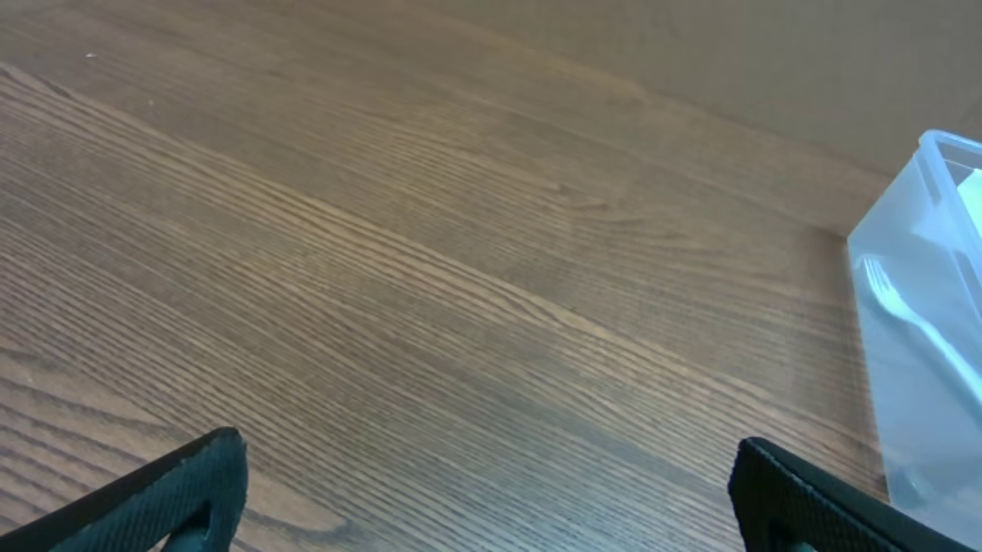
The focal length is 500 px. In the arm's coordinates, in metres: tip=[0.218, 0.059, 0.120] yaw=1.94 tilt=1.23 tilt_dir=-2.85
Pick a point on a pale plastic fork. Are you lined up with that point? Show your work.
Pale plastic fork: pixel (887, 296)
Spot straight below the gripper: below the image
Gap right in the image ~ 0.287 m
Gap up in the image ~ 0.177 m
Image right, in the arm's axes = (cos(yaw), sin(yaw)) = (cos(1.94), sin(1.94)) = (-0.361, 0.933)
Image up, in the arm's axes = (-sin(yaw), cos(yaw)) = (-0.933, -0.361)
Move = gap right * image right + gap up * image up = 0.287 * (-0.361, 0.933) + 0.177 * (-0.933, -0.361) = (-0.269, 0.204) m
Goal = tip + move = (0.218, 0.059) + (-0.269, 0.204) = (-0.051, 0.263) m
Distance to move = sqrt((-0.269)**2 + 0.204**2) = 0.338 m
Lined up (within 0.02 m)? 0.338 >= 0.02, so no
